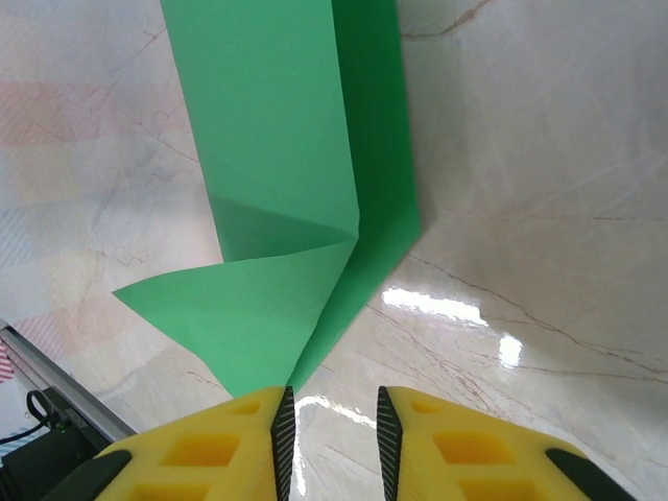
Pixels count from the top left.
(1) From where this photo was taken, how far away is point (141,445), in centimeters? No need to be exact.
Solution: 6
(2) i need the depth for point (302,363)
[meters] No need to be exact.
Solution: 0.15
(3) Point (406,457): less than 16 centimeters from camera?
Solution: yes
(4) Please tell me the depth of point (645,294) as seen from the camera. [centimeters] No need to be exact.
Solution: 8
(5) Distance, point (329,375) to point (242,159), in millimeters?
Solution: 83
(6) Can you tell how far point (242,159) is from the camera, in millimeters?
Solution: 141
